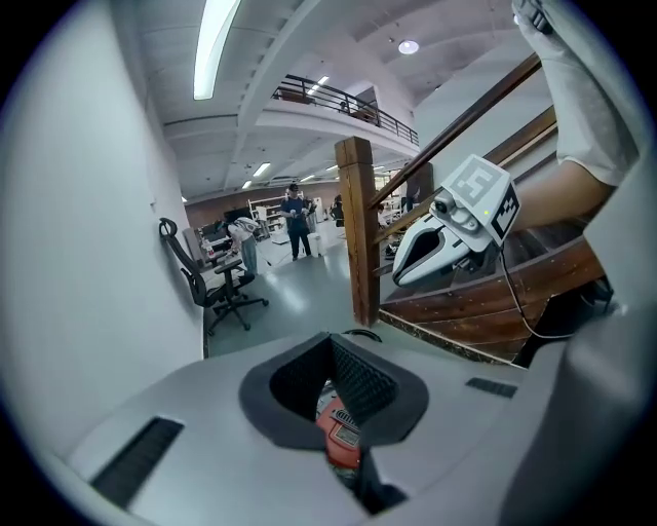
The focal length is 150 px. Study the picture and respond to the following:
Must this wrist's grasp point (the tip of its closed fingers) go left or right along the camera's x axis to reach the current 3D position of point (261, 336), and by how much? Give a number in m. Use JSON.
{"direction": "left", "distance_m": 0.586}

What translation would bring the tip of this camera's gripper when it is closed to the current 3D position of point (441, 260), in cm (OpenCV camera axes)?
(13.4, -5.3, 5.8)

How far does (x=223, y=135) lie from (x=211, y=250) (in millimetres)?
2406

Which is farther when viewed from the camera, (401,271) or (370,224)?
(370,224)

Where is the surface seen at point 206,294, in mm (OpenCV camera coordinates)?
(-995, 280, 1077)

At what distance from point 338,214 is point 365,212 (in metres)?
4.162

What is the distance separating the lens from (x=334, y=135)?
2.768m

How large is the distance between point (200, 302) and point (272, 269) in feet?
5.217

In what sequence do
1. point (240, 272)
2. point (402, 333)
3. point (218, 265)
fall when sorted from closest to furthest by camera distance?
1. point (402, 333)
2. point (240, 272)
3. point (218, 265)

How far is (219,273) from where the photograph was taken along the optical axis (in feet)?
3.545

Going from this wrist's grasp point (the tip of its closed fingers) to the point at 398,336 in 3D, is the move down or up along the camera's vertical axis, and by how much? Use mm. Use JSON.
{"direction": "down", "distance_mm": 517}

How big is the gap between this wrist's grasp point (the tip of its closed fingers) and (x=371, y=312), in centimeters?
113.8

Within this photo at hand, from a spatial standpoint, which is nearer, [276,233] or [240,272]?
[240,272]

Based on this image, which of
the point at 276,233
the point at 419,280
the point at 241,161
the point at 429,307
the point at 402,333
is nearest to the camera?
the point at 419,280

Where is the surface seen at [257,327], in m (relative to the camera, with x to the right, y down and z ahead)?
(-0.668, 0.634, 1.333)

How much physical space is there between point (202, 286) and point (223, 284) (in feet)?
0.568

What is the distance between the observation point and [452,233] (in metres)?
0.169

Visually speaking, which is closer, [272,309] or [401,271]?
[401,271]

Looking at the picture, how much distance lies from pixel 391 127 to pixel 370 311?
5954mm

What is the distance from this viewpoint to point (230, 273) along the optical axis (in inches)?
45.78

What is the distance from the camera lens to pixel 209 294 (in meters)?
1.096

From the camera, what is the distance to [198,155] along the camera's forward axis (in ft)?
7.790

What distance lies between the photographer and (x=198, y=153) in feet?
7.547

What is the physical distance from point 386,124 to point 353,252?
5.509 meters

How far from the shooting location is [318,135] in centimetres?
266.2

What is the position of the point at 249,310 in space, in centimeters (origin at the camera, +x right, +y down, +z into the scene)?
(-86.9, 56.4, 158.8)

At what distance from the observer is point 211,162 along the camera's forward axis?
2966 mm
